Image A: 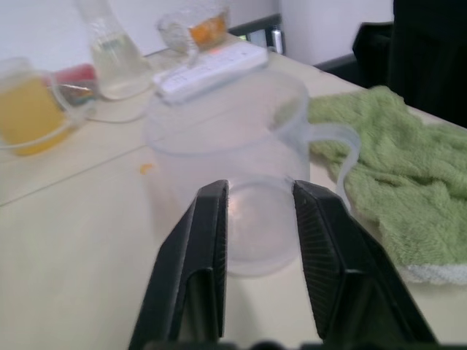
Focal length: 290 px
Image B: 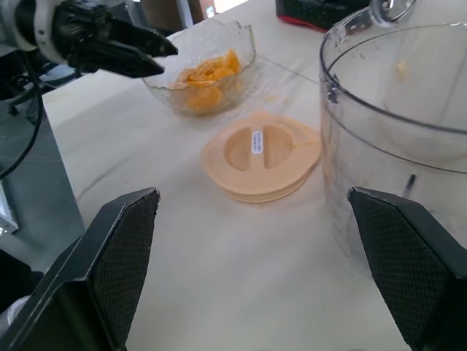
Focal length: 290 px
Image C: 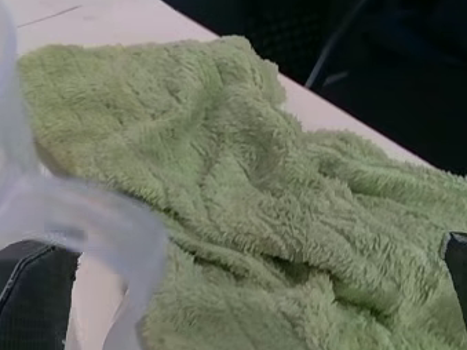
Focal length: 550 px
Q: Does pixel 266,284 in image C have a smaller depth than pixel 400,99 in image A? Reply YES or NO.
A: YES
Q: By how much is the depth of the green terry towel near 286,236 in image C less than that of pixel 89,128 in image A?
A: 25.4 cm
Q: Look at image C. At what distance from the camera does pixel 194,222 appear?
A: 16.7 cm
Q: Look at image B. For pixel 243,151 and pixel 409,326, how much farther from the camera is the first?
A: 27.1 cm
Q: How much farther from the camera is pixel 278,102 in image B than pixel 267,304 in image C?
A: 27.1 cm
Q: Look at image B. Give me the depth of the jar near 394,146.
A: 12.0 cm
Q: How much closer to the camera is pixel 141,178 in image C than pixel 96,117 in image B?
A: 31.1 cm
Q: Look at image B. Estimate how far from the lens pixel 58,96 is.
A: 57.5 cm
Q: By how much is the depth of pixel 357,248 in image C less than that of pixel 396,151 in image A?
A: 5.1 cm
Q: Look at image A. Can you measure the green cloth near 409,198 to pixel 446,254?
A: 3.9 cm
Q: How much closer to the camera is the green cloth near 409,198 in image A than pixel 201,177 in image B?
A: 16.0 cm
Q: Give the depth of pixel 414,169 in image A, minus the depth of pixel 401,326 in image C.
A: 4.1 cm
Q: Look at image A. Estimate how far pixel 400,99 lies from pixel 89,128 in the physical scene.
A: 39.3 cm
